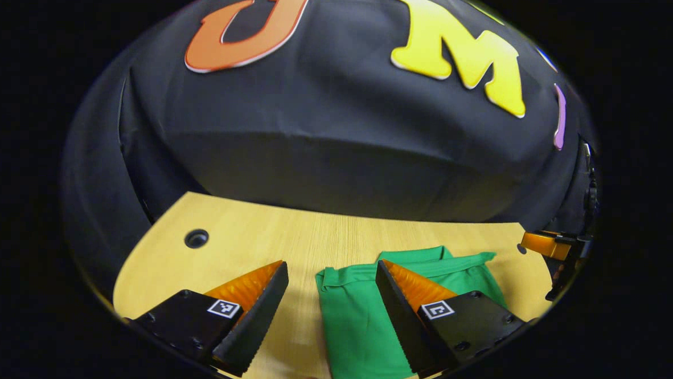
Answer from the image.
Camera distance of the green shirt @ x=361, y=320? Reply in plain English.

The z-distance from the camera to the green shirt @ x=361, y=320 is 7.0 in.

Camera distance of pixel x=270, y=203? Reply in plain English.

The z-distance from the camera to pixel x=270, y=203 is 14.3 in.

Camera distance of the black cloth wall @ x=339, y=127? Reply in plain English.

The z-distance from the camera to the black cloth wall @ x=339, y=127 is 10.5 in.

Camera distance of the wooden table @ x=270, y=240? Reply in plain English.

The z-distance from the camera to the wooden table @ x=270, y=240 is 11.3 in.

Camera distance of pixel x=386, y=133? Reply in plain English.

The z-distance from the camera to pixel x=386, y=133 is 10.6 in.

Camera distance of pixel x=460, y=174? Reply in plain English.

The z-distance from the camera to pixel x=460, y=174 is 12.1 in.

